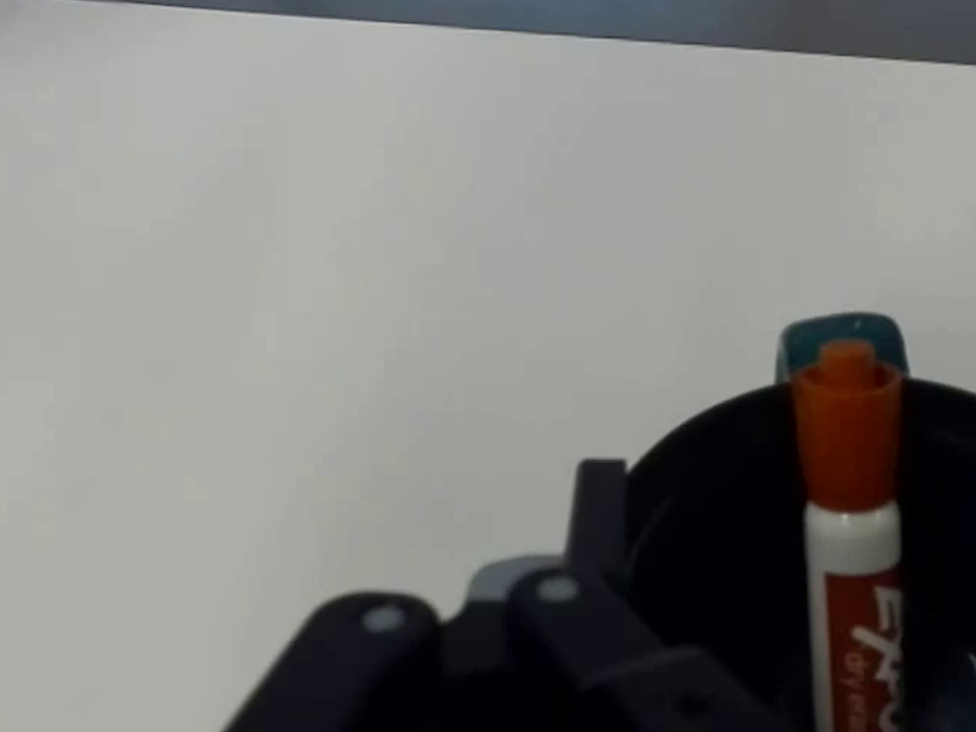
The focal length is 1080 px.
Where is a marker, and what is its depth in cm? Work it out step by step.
Position in the image: (844, 388)
Opposite edges: (804, 545), (899, 545)
Apparent size = 899 − 804 = 95 px
Real size ≈ 1.6 cm
Depth = focal length × real size ÷ apparent size = 1080 × 1.6 ÷ 95 = 18.2 cm
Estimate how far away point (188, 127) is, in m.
0.37
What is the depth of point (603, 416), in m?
0.31
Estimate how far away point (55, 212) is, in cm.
35.8
